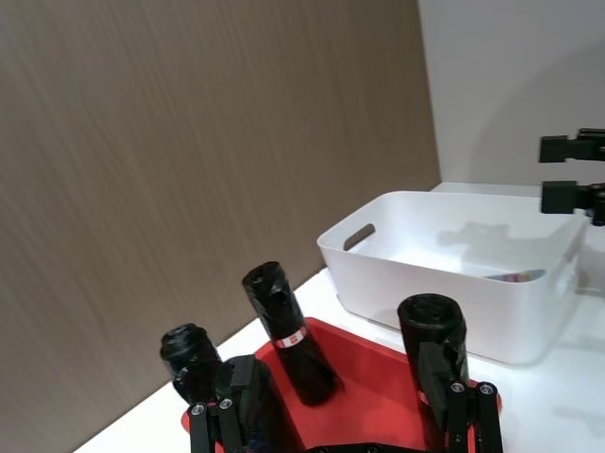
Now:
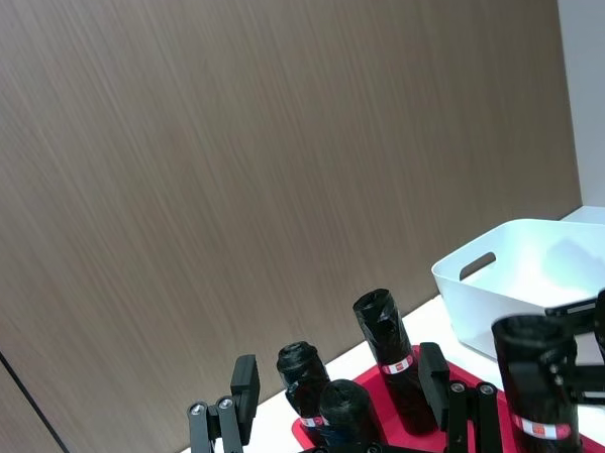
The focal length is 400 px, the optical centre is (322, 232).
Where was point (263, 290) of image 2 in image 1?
[137, 274]
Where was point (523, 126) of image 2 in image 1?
[395, 105]
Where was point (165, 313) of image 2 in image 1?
[9, 310]
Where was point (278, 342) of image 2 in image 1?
[158, 331]
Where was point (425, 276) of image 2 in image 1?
[311, 251]
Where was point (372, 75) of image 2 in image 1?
[251, 40]
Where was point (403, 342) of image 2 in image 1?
[296, 314]
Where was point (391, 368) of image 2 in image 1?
[285, 342]
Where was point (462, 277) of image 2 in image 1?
[346, 248]
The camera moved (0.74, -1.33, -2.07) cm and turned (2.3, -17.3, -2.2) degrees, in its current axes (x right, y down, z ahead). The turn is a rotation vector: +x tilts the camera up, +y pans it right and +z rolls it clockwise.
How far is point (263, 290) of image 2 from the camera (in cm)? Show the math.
Same point in image 1: (137, 274)
Lens distortion: small
Without the rotation = (137, 274) rotated by (-2.3, 17.3, 2.2) degrees = (267, 282)
Disparity in y = 282 - 290 = -8 px, too small to triangulate
Estimated depth ≈ 55.9 cm
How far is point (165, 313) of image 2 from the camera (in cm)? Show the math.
Same point in image 1: (9, 310)
Lens distortion: small
Without the rotation = (9, 310) rotated by (-2.3, 17.3, 2.2) degrees = (167, 305)
Disparity in y = 305 - 313 = -8 px, too small to triangulate
Estimated depth ≈ 50.4 cm
